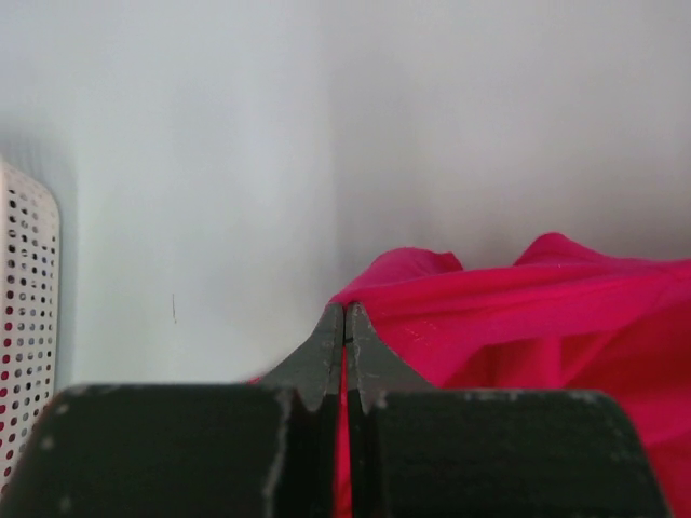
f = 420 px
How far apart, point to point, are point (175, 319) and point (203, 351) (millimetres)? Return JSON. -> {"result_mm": 37}
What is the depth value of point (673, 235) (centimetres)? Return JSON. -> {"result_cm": 32.2}
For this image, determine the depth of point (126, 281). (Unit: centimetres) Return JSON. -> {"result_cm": 37.3}
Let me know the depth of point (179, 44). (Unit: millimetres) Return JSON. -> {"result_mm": 402}
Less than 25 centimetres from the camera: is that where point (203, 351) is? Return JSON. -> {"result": false}
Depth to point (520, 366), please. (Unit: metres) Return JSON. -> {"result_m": 0.312}
